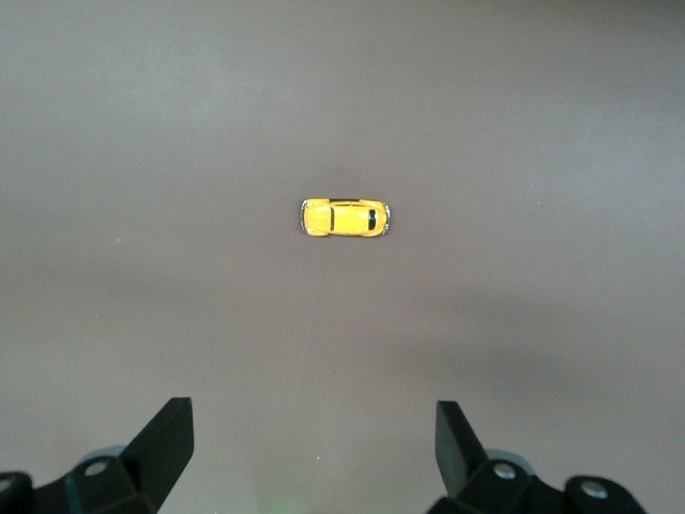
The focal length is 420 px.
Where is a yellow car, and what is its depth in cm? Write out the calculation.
Pixel: (324, 216)
Edge pixels: (301, 216), (388, 218)
Size in the image = √((388 - 301)² + (218 - 216)²) = 87 px
True size ≈ 11.0 cm
Distance = focal length × true size / size in the image = 420 × 11.0 / 87 = 53.1 cm
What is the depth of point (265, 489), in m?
0.630
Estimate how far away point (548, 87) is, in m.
0.505
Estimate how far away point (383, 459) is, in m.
0.614
